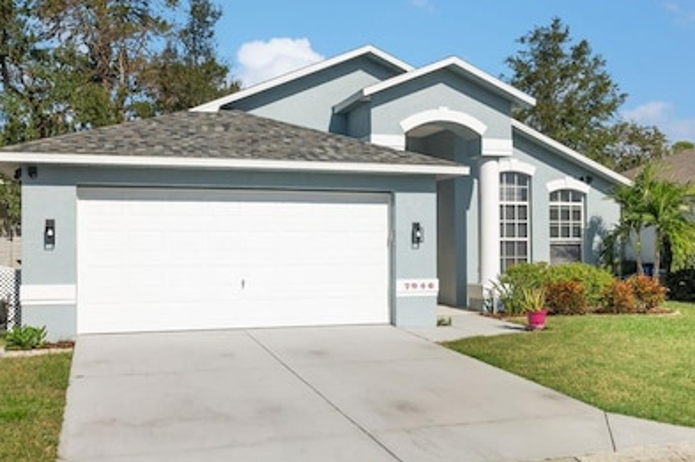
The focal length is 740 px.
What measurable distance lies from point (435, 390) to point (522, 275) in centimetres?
802

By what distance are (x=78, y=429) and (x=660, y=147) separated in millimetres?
45657

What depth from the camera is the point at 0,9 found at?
26051mm

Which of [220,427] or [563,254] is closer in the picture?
[220,427]

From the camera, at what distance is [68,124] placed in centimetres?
2703

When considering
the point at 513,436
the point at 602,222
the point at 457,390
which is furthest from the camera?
the point at 602,222

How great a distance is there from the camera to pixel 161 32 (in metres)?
31.1

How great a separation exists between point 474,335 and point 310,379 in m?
4.43

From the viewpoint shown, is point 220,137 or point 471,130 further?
point 471,130

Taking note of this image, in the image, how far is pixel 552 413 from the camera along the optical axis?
760 centimetres

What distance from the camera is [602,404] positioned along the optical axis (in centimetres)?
794

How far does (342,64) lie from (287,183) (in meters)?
6.47

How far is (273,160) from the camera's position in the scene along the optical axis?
12.8 meters

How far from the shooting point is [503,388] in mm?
8693

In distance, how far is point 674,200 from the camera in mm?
18453

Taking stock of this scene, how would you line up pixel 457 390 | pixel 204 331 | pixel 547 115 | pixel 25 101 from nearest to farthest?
pixel 457 390, pixel 204 331, pixel 25 101, pixel 547 115

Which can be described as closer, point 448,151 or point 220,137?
point 220,137

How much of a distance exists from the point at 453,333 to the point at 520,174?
7271 millimetres

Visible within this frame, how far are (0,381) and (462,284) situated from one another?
1134 cm

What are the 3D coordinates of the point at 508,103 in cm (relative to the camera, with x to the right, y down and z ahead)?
(374, -296, 1726)

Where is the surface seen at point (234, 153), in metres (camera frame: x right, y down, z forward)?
(-1.97, -1.35, 12.82)

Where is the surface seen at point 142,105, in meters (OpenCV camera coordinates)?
(-8.31, -5.08, 29.72)

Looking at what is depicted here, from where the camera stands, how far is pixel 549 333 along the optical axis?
40.7 ft
